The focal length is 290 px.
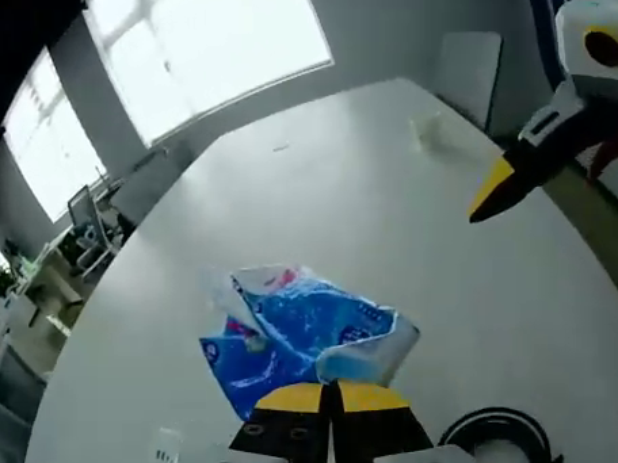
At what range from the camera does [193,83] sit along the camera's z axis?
189.8 centimetres

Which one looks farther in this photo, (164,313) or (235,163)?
(235,163)

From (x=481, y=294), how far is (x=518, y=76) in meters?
2.068

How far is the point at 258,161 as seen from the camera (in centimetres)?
96.5

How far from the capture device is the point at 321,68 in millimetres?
1667

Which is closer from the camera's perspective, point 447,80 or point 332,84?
point 447,80

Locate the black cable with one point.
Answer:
(508, 436)

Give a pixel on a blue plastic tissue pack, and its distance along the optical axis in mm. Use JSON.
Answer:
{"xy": [312, 336], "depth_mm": 134}

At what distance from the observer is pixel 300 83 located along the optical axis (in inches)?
69.31

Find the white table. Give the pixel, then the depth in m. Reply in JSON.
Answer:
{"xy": [372, 213], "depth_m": 0.491}

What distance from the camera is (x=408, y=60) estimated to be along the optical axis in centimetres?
151.7

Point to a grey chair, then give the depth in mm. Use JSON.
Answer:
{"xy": [468, 71], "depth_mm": 809}

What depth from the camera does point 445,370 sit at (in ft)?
0.802

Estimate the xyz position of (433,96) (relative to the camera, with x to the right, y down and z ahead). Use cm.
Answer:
(42.6, -48.8, 87.4)

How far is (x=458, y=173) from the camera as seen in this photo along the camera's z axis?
480 millimetres

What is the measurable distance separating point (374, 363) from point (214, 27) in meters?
2.229

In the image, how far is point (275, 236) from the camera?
55.5cm

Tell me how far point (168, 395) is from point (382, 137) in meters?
0.753

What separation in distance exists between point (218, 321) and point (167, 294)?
210 millimetres

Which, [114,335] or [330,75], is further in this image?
[330,75]

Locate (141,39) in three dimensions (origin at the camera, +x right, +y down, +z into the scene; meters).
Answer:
(-1.404, -1.538, 1.639)
